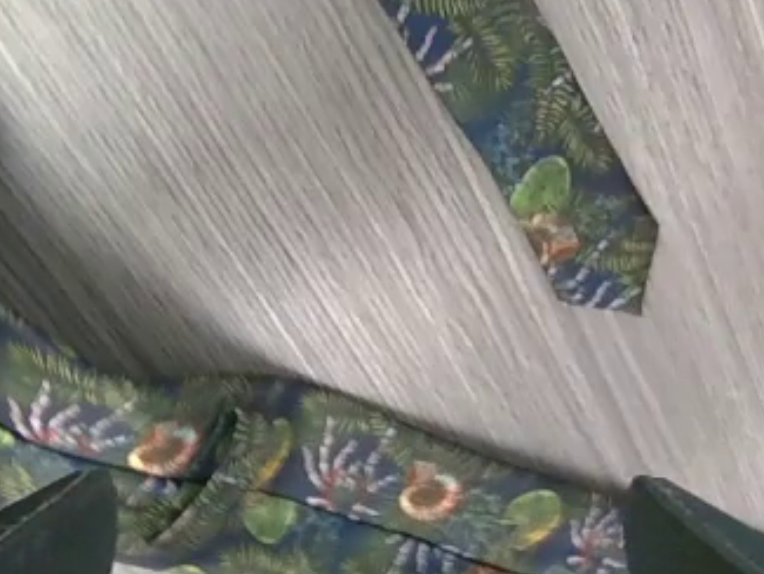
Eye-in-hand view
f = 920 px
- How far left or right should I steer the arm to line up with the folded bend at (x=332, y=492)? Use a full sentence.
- Laterally, the folded bend at (x=332, y=492) lies away from the gripper tips by 1.2 centimeters to the left.
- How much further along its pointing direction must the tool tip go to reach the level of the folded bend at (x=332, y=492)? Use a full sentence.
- The along-axis distance from the fingertips to the folded bend at (x=332, y=492) works out to 6.8 centimeters.
